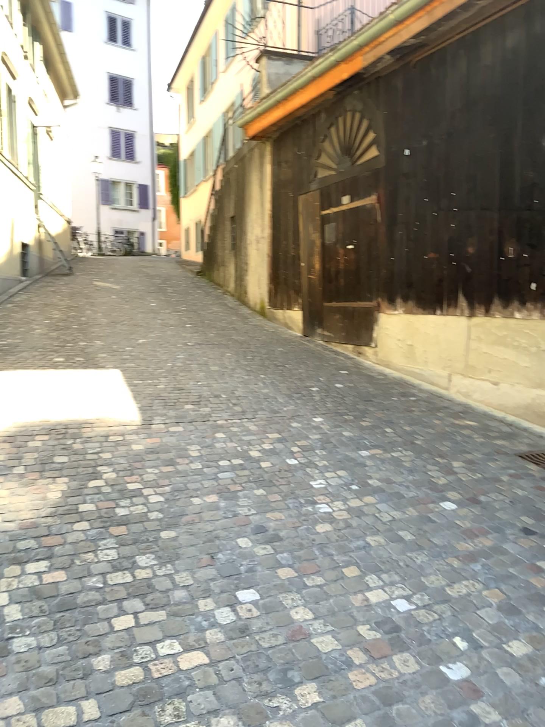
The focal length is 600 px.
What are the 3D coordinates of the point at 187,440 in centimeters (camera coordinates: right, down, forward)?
(-64, 58, 446)

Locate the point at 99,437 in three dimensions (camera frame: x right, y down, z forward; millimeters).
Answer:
(-1262, 550, 4379)

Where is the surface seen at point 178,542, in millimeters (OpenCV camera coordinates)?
(-476, 908, 3035)

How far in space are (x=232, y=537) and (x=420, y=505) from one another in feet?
3.94

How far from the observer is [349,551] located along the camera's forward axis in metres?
3.06

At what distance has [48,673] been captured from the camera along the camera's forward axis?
6.98 feet

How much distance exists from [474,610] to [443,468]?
1646 mm

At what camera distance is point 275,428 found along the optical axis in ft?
15.9

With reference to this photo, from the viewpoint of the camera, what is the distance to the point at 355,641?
238 centimetres

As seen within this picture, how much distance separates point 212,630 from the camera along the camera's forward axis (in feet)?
7.87

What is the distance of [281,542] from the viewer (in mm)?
3104

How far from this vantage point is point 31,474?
12.1ft

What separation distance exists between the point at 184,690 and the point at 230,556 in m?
0.88

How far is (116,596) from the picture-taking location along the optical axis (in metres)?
2.58

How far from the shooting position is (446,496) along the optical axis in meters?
3.76

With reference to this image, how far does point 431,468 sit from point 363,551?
4.32ft

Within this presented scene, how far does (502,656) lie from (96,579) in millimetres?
1718
